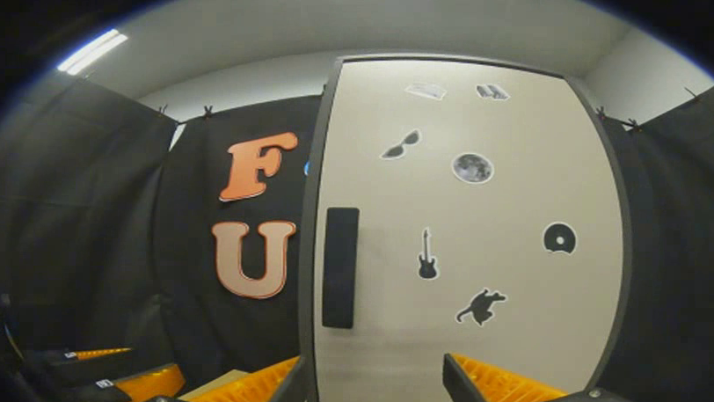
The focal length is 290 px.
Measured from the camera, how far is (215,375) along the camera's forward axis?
0.63 meters

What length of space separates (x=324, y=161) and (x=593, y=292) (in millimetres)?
291

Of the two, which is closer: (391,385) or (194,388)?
(391,385)

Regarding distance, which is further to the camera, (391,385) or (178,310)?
(178,310)

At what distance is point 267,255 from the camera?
70.2 cm

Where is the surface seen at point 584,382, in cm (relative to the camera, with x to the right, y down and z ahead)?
(21.9, 18.0, 14.1)

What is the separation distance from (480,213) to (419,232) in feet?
0.18

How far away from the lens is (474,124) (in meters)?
0.25

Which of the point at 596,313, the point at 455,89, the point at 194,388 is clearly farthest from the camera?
the point at 194,388

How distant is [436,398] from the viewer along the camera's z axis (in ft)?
0.58

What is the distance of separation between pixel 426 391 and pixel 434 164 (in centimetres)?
23.0

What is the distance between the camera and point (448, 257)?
213mm

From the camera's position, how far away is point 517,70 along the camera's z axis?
10.89 inches

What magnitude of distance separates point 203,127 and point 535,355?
998 millimetres

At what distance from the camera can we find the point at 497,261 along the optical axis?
0.671ft

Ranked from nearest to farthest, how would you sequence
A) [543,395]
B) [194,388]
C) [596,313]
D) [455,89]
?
[543,395]
[596,313]
[455,89]
[194,388]

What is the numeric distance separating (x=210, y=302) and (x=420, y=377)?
0.68 m

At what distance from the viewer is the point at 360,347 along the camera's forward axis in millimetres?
201

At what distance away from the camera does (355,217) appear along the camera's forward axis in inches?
9.07

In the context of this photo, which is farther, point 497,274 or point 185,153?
point 185,153

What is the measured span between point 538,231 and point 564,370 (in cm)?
15.3

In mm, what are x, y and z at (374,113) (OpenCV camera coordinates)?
(16, -102, 274)

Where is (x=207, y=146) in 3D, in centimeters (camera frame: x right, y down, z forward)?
(-45.8, -21.1, 76.4)
